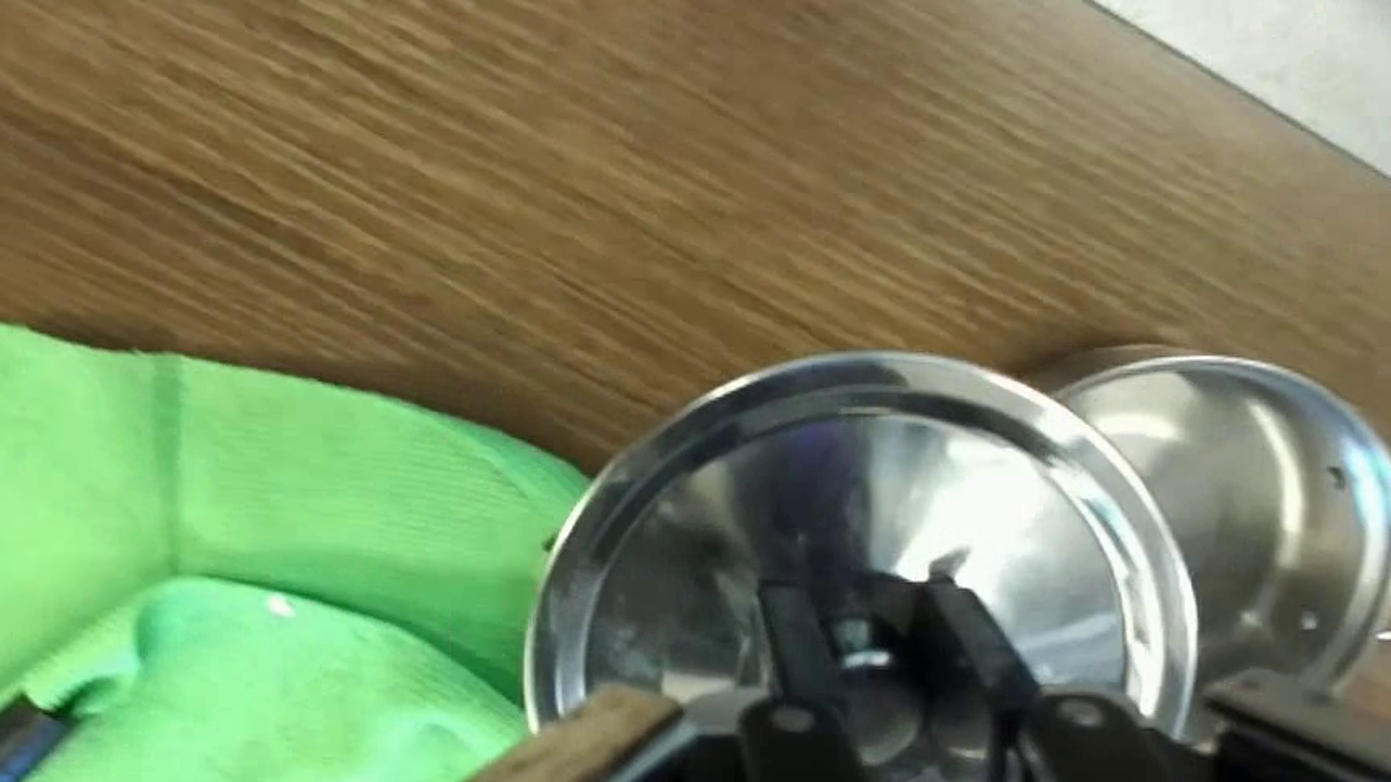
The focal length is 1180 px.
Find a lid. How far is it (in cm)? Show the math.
Pixel: (871, 462)
Opposite edges: (559, 537), (1174, 545)
Span in the image = sqrt((1174 - 559)^2 + (545 - 537)^2) = 615 px
Actual span ≈ 9.2 cm
Distance = focal length * actual span / span in the image = 1180 * 9.2 / 615 = 17.7 cm
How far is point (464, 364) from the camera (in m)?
0.255
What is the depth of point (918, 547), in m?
0.175
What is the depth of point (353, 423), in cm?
25.6
